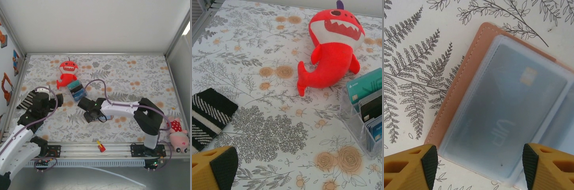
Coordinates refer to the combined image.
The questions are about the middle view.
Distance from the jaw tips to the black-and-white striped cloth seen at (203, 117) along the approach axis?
0.154 m
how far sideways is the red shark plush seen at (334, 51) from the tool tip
right: 0.046 m
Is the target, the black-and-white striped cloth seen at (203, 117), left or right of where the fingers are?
left
